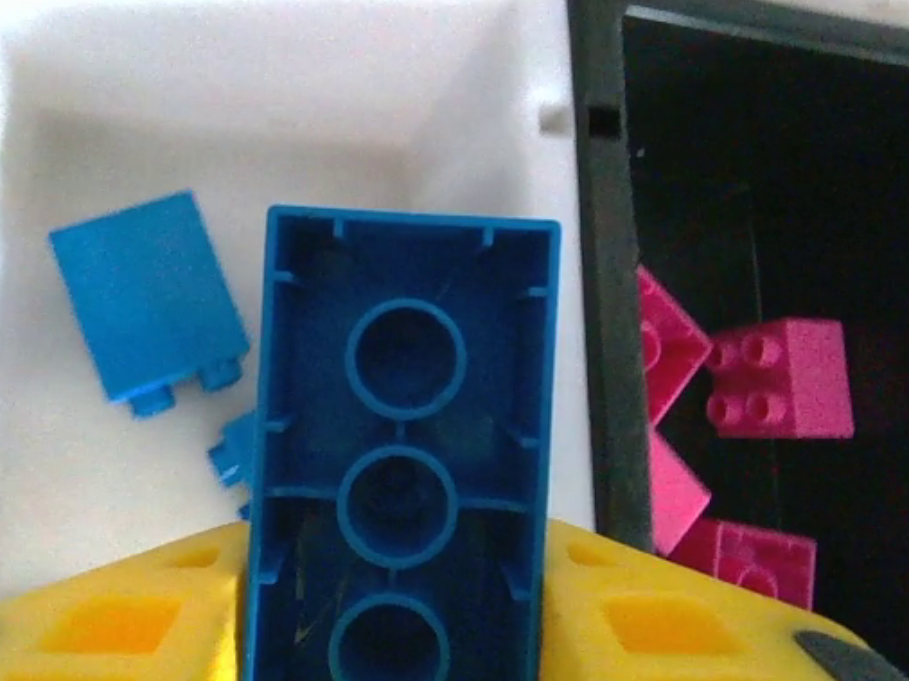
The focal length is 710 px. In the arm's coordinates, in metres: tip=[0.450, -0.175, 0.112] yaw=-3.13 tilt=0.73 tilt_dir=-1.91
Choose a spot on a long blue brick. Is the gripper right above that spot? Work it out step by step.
Long blue brick: pixel (403, 385)
Going straight down, the gripper lands at: (387, 558)
Offset right in the image ≈ -0.003 m
Offset up in the image ≈ 0.022 m
Image right, in the arm's axes = (cos(yaw), sin(yaw)) = (cos(-3.13), sin(-3.13)) = (-1.000, -0.012)
Image up, in the arm's axes = (-sin(yaw), cos(yaw)) = (0.012, -1.000)
Move = offset right × image right + offset up × image up = -0.003 × (-1.000, -0.012) + 0.022 × (0.012, -1.000) = (0.003, -0.022) m
Target = tip + move = (0.450, -0.175) + (0.003, -0.022) = (0.453, -0.197) m
Distance to move = √(0.003² + (-0.022)²) = 0.022 m
Lined up (within 0.02 m)? 0.022 ≥ 0.02, so no
